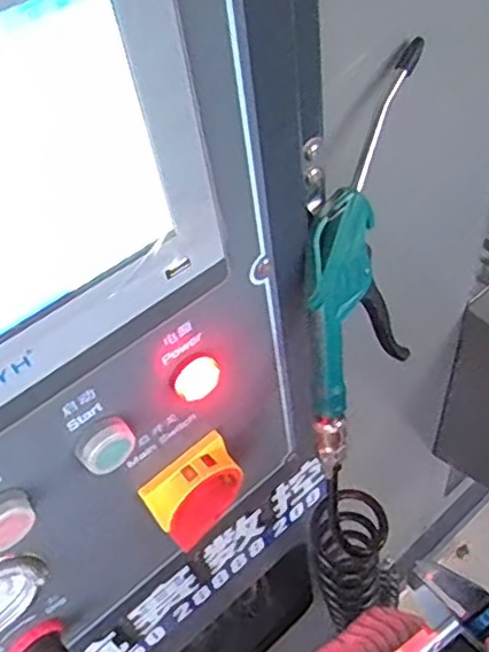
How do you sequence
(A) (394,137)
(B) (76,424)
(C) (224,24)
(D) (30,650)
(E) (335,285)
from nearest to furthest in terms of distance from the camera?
(C) (224,24), (B) (76,424), (E) (335,285), (D) (30,650), (A) (394,137)

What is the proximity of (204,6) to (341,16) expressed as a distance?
399 millimetres

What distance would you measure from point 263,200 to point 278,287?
7.4 cm

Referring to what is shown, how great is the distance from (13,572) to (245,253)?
0.773 feet

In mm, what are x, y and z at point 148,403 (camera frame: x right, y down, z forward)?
(-57, 46, 422)

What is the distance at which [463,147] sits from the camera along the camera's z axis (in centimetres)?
64.1

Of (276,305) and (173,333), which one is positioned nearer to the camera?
(173,333)

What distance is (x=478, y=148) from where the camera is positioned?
63.2 cm

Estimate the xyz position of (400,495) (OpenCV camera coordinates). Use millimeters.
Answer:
(319, 346, 1397)

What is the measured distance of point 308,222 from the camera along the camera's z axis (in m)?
0.421

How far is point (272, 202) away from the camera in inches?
14.77

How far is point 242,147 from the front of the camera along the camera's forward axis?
0.336 m

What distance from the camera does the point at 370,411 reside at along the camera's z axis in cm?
132.9

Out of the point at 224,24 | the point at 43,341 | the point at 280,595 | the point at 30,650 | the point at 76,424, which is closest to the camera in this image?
the point at 224,24

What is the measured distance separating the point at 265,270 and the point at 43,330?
140 millimetres

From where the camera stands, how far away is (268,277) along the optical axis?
1.355 ft

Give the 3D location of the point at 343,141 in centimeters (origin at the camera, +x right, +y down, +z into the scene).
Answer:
(7.0, -13.0, 48.2)

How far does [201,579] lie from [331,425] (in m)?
0.273

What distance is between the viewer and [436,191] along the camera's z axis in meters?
0.706

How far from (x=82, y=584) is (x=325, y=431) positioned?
0.881ft

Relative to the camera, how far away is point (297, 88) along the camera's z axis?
13.67 inches

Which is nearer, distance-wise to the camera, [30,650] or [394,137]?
[30,650]

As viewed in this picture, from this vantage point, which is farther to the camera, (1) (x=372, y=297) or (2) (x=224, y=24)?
(1) (x=372, y=297)
